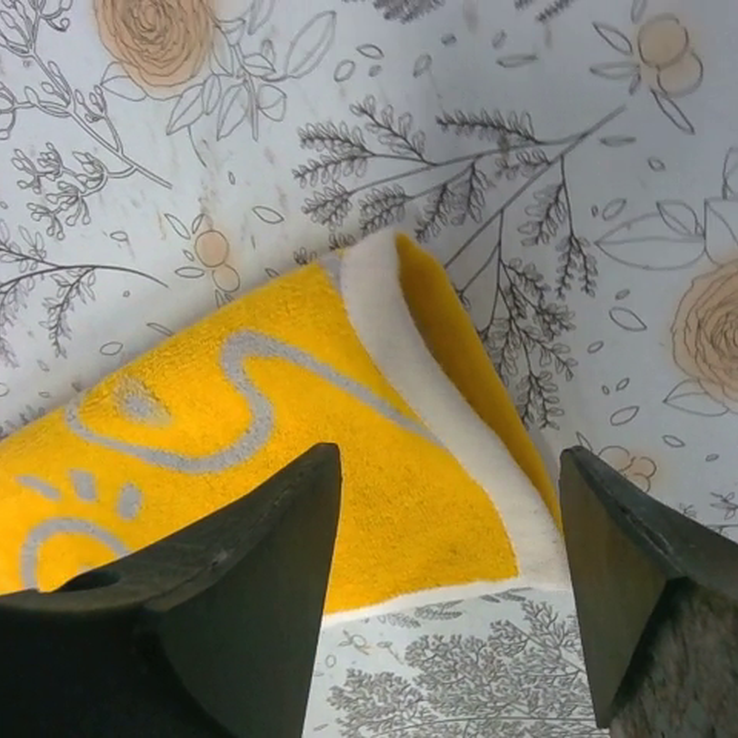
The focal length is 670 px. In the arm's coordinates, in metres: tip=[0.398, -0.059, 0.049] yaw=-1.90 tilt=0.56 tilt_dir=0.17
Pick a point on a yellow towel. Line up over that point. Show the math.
Yellow towel: pixel (348, 365)
Where the gripper would land: (487, 393)
Offset right in the image ≈ -0.040 m
Offset up in the image ≈ 0.004 m
Image right, in the arm's axes = (cos(yaw), sin(yaw)) = (cos(-1.90), sin(-1.90)) = (-0.323, -0.946)
Image up, in the arm's axes = (-sin(yaw), cos(yaw)) = (0.946, -0.323)
Move = offset right × image right + offset up × image up = -0.040 × (-0.323, -0.946) + 0.004 × (0.946, -0.323) = (0.017, 0.037) m
Target = tip + move = (0.398, -0.059) + (0.017, 0.037) = (0.415, -0.022) m
Length of the move = √(0.017² + 0.037²) = 0.041 m
Lined up already (within 0.02 m)? 0.041 ≥ 0.02, so no
